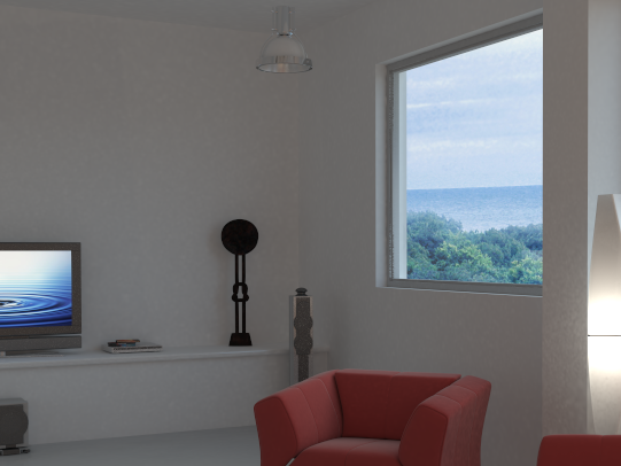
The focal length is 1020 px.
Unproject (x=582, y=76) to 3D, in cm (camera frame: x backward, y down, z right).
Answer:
(-567, -88, 152)

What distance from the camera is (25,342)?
326 inches

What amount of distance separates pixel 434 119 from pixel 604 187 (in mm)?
2222

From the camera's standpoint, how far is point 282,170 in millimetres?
9534

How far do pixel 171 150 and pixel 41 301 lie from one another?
5.76 feet

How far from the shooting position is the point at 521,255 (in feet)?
21.9

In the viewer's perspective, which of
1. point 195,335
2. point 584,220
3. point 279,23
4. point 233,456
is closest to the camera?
point 584,220

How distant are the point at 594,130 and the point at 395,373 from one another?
189cm

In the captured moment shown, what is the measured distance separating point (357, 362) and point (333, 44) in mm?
2772

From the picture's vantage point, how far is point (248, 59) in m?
9.41

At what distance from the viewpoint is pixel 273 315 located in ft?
31.0

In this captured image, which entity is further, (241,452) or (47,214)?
(47,214)

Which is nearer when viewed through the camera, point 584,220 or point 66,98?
point 584,220

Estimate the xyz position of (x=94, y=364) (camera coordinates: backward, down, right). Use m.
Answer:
(-8.15, 1.05, -1.71)

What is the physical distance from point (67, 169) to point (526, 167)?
13.2 ft

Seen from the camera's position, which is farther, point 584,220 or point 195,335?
point 195,335

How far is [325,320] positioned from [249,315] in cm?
75

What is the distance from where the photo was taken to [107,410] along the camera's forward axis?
8181 millimetres

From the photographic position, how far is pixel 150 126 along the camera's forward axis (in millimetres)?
9003

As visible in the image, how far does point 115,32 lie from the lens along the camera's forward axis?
29.2 ft

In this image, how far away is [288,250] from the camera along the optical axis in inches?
376

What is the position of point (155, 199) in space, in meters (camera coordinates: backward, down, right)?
(-9.00, -0.29, -1.35)

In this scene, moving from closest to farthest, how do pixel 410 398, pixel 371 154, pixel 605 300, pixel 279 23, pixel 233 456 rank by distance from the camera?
pixel 605 300, pixel 410 398, pixel 279 23, pixel 233 456, pixel 371 154
